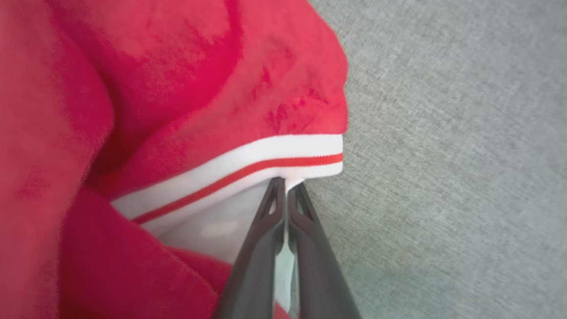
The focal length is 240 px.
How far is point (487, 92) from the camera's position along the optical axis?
9.3 cm

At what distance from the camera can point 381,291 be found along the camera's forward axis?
3.91 inches

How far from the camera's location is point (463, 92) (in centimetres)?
9.3

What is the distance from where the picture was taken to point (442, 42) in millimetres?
91

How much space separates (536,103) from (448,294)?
88 mm

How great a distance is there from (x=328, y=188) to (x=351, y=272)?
3.7cm

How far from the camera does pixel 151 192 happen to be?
8.7 cm

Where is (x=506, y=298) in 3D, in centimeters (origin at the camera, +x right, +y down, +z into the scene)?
(9.9, 6.1, 10.2)

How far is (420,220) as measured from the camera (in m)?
0.10

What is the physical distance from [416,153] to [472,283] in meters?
0.06

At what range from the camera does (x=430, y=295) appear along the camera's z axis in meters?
0.10

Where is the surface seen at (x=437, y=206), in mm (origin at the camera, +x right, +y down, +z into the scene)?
(62, 19, 96)

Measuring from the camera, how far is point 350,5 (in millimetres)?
88

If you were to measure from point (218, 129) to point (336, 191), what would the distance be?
0.05 m

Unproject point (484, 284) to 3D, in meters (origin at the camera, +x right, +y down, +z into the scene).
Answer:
(0.086, 0.054, 0.101)

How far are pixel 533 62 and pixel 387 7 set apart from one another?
2.56 inches

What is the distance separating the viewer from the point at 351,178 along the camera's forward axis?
9.3cm
